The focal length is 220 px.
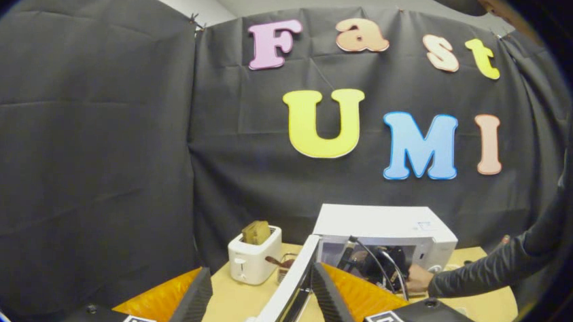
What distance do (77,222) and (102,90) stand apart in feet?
1.774

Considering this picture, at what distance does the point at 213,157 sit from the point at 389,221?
844mm

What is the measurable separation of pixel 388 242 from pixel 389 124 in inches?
22.44

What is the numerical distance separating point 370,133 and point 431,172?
0.352 m

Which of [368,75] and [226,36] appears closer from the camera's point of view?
[368,75]

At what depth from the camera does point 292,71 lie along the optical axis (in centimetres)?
96.4

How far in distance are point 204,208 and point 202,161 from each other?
29.2 cm

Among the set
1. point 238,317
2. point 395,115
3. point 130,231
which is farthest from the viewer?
point 395,115

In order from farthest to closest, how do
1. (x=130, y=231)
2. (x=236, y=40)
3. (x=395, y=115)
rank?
(x=236, y=40)
(x=395, y=115)
(x=130, y=231)

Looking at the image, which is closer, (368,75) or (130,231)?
(130,231)

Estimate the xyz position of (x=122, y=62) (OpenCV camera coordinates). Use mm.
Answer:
(-636, -470, 600)

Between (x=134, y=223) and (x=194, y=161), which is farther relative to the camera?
(x=194, y=161)

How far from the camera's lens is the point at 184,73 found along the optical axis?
0.966 metres

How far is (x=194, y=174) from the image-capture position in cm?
104.6

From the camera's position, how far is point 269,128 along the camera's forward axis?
98.2 cm

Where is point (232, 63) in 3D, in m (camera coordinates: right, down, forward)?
(-0.268, -0.587, 1.013)

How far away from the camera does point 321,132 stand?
0.940 m

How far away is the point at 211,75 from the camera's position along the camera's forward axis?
1021 mm

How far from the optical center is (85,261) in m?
0.414

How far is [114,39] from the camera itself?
21.00 inches

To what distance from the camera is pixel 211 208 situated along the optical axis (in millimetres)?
1065

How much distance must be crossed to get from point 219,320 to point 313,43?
4.348 ft

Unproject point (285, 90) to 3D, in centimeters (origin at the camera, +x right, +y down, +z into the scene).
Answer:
(0.1, -37.3, 96.9)
